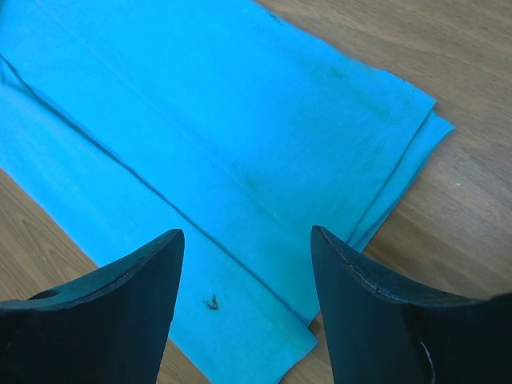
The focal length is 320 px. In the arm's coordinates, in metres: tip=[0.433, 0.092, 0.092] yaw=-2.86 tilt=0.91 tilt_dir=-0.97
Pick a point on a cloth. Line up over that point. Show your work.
Cloth: pixel (203, 118)
Spot straight below the gripper: (285, 221)
Error right in the image ≈ -0.058 m
Error up in the image ≈ 0.071 m
Image right, in the arm's axes = (cos(yaw), sin(yaw)) = (cos(-2.86), sin(-2.86)) = (-0.961, -0.278)
Image up, in the arm's axes = (-sin(yaw), cos(yaw)) = (0.278, -0.961)
Move = error right · image right + error up · image up = -0.058 · (-0.961, -0.278) + 0.071 · (0.278, -0.961) = (0.075, -0.052) m
Goal = tip + move = (0.433, 0.092) + (0.075, -0.052) = (0.508, 0.040) m
Length of the move = √(0.075² + (-0.052)²) = 0.091 m
Lined up before the move (within 0.02 m)? 0.091 ≥ 0.02, so no
